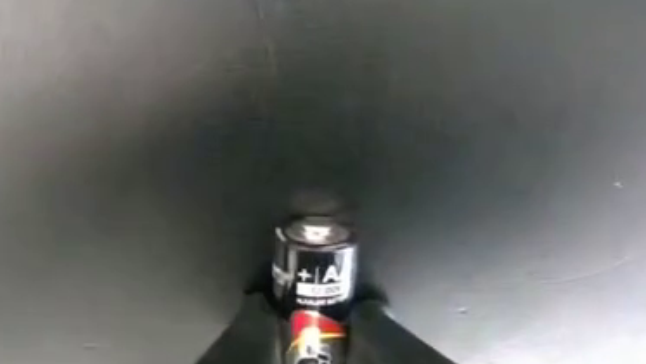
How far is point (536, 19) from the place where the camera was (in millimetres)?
81

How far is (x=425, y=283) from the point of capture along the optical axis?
94mm

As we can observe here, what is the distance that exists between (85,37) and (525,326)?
0.084m

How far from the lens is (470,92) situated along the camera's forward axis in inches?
3.30

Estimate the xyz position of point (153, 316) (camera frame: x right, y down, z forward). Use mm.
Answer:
(-30, 24, 95)

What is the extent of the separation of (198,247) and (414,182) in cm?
3.6

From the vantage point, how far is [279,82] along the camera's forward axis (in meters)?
0.083

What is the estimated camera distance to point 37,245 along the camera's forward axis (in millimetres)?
91

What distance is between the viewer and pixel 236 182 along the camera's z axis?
0.089 metres

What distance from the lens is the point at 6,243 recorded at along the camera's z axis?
0.090m

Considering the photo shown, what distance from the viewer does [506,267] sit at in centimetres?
9.4

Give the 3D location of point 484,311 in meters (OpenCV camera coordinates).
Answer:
(0.027, 0.022, 0.096)

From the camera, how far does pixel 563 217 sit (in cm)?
9.1

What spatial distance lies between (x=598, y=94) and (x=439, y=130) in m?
0.022

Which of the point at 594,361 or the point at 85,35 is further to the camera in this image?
the point at 594,361

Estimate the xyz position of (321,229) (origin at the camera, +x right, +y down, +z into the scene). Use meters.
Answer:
(-0.001, 0.008, 0.091)

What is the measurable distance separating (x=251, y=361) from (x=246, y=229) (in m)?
0.025
